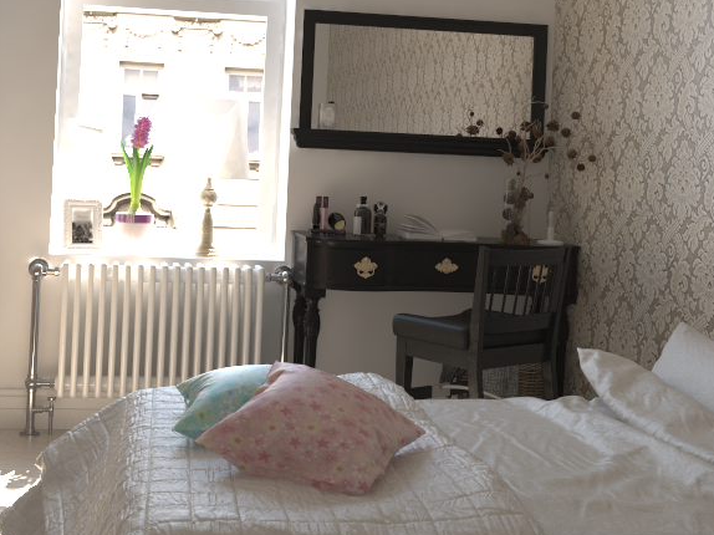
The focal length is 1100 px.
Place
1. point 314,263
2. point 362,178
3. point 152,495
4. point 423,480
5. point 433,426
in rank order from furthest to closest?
point 362,178 → point 314,263 → point 433,426 → point 423,480 → point 152,495

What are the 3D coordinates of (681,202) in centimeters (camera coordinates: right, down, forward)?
(106, -22, 368)

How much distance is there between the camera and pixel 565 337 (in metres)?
4.48

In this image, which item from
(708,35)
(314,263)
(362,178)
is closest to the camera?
(708,35)

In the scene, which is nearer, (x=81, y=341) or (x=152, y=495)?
(x=152, y=495)

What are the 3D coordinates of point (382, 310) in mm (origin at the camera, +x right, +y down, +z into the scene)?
(103, 175, 4648)

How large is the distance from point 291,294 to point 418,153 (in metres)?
0.79

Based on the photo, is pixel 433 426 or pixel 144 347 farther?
pixel 144 347

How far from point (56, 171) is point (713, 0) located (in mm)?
2655

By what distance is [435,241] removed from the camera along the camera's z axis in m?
4.27

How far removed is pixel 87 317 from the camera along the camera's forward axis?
166 inches

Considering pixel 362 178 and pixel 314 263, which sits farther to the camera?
pixel 362 178

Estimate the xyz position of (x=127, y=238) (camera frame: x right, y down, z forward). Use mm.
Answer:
(-932, -117, 4421)

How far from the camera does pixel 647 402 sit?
2.84 m

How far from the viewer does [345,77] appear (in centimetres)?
450

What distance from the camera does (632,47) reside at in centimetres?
400

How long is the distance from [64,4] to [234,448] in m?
2.90

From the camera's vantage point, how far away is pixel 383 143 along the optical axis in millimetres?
4529

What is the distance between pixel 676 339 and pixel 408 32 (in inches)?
76.3

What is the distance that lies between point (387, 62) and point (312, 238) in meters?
0.87

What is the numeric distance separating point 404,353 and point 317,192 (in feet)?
3.04

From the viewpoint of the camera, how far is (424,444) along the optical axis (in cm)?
238

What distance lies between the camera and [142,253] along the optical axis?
4.47 m
